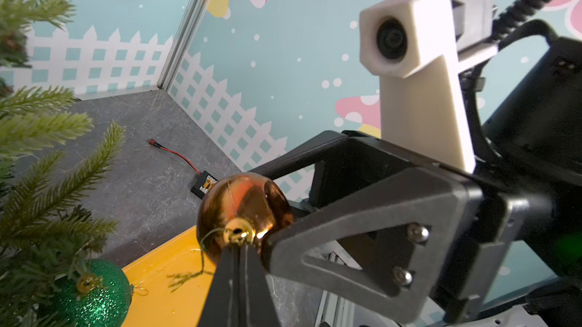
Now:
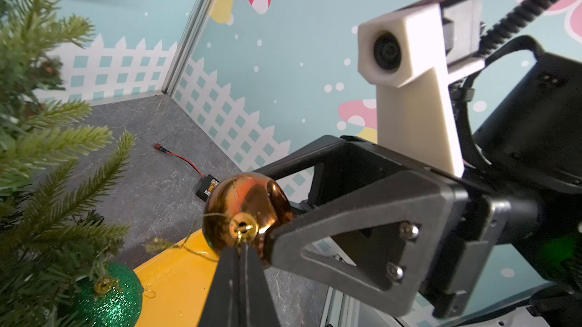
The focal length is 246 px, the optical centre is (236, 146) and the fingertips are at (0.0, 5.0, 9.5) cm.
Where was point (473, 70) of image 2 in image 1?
[485, 57]
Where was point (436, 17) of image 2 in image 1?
out of view
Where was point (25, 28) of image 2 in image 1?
out of view
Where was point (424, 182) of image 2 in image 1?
[434, 180]
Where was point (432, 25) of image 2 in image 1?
[441, 8]
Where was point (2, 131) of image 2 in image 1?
out of view
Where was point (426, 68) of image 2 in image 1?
[435, 56]
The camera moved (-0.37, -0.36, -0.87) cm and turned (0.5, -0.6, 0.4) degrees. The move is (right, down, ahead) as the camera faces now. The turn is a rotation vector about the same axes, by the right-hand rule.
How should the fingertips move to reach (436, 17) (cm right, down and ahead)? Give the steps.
Match in image 1: out of view, so can't triangulate
Estimated depth ≈ 11.5 cm
Right of the camera ≈ 9.4 cm
Down from the camera ≈ -5.7 cm
Offset = (right, down, depth) − fingertips = (9.4, -5.7, 11.5) − (0.0, 5.0, 9.5) = (9.4, -10.7, 2.0) cm
Would closing now pinch that exact spot? no
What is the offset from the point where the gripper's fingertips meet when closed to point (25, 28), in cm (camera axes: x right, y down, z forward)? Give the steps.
Match in image 1: out of view, so can't triangulate
Estimated depth ≈ 11.2 cm
Right of the camera ≈ -9.7 cm
Down from the camera ≈ -5.0 cm
Offset = (right, down, depth) − fingertips = (-9.7, -5.0, 11.2) − (0.0, 5.0, 9.5) = (-9.7, -10.0, 1.7) cm
Would closing now pinch that exact spot? no
